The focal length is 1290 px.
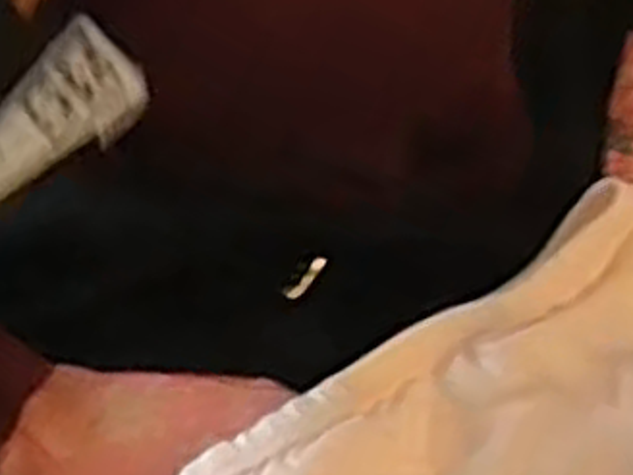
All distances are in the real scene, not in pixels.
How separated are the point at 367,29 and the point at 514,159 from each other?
7.4cm

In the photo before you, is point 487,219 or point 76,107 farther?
point 487,219

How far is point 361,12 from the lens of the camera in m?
0.50

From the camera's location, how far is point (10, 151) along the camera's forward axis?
1.258 ft

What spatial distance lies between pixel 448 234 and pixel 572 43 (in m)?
0.10

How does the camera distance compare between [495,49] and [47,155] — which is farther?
[495,49]

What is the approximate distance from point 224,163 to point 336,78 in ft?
0.17

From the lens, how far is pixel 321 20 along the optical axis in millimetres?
499

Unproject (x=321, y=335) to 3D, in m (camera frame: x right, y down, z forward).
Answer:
(0.002, 0.038, 0.500)

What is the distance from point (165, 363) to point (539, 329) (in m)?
0.14

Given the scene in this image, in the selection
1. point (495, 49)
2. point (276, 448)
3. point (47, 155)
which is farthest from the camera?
point (495, 49)

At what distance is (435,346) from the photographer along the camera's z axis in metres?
0.48

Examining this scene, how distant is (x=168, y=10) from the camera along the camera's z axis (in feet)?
1.63

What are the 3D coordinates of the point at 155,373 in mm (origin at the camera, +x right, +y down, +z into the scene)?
(-62, 52, 494)

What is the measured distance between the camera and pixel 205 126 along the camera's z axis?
49.4cm

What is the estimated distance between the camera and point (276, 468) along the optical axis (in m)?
0.44

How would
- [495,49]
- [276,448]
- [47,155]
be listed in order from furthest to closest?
[495,49] → [276,448] → [47,155]

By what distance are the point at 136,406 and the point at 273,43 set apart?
0.480 feet

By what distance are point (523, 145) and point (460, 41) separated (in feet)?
0.15

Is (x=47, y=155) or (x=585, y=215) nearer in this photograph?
(x=47, y=155)

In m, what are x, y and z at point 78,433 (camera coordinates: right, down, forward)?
(-0.089, 0.073, 0.476)

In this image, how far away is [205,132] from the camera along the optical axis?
0.49 metres

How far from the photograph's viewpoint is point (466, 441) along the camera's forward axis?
473 mm
